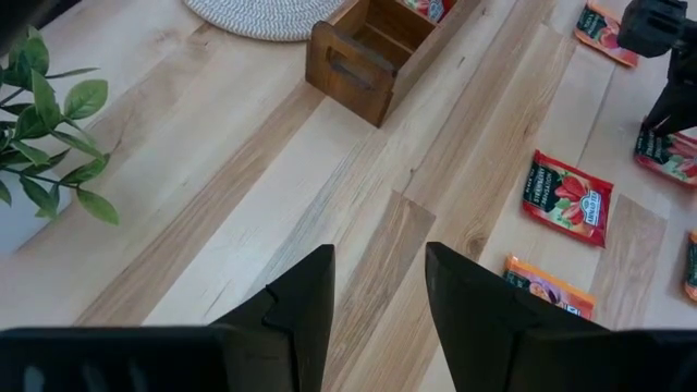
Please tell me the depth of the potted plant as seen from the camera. Roughly 17.5 centimetres.
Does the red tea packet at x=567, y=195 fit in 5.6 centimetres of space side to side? no
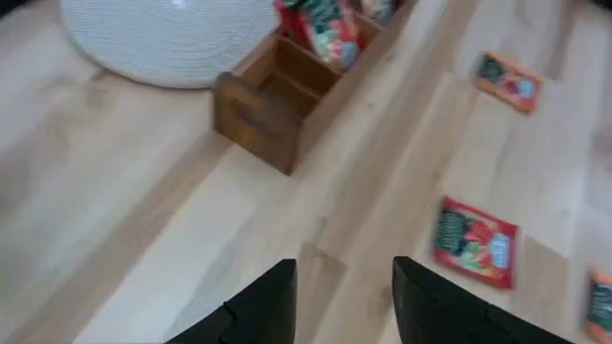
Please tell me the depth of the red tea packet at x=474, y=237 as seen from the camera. Roughly 32.1 centimetres.
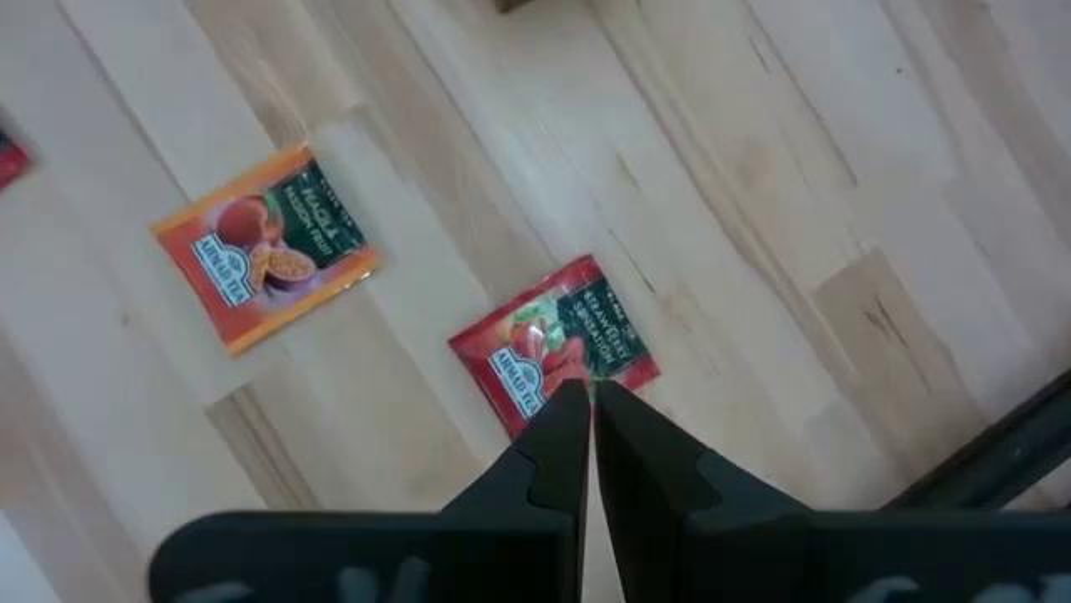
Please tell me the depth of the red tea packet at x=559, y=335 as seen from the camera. Roughly 24.8 centimetres.
